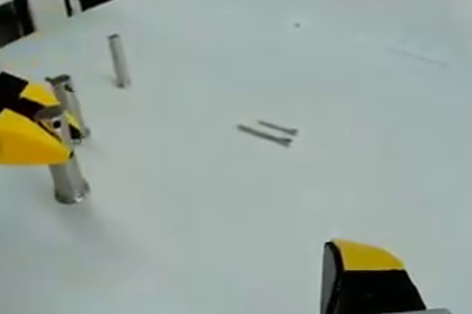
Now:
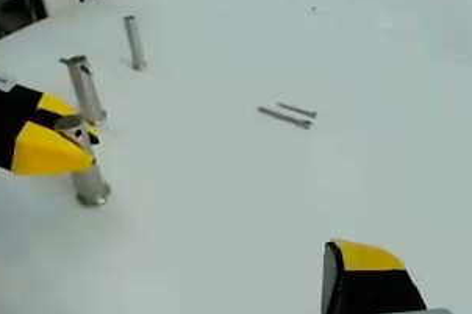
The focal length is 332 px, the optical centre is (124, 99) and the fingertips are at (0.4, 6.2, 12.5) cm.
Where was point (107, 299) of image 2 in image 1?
[91, 297]
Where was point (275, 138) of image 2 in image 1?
[257, 152]
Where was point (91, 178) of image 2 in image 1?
[70, 174]
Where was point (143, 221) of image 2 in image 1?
[127, 226]
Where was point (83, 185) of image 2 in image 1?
[63, 182]
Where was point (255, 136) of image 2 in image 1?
[237, 150]
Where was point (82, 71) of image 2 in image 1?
[66, 90]
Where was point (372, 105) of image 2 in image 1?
[355, 119]
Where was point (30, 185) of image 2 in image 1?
[12, 182]
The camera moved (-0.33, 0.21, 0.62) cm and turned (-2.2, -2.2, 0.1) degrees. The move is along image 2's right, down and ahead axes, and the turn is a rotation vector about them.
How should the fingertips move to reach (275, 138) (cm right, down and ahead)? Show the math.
In image 1: (257, 152)
Lens distortion: too large to triangulate
Depth ≈ 24.3 cm
Right of the camera ≈ 12.0 cm
Down from the camera ≈ 3.1 cm
Offset = (right, down, depth) - fingertips = (12.0, 3.1, 24.3) - (0.4, 6.2, 12.5) = (11.6, -3.1, 11.8) cm
Would closing now pinch that exact spot? no
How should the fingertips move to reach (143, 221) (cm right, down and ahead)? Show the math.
In image 1: (127, 226)
Lens distortion: small
Without the rotation = (127, 226) rotated by (2.2, 2.2, -0.1) degrees = (140, 212)
Disparity in y = 212 - 221 = -9 px, too small to triangulate
Depth ≈ 20.6 cm
Right of the camera ≈ 1.2 cm
Down from the camera ≈ 7.9 cm
Offset = (right, down, depth) - fingertips = (1.2, 7.9, 20.6) - (0.4, 6.2, 12.5) = (0.8, 1.7, 8.1) cm
Would closing now pinch that exact spot? no
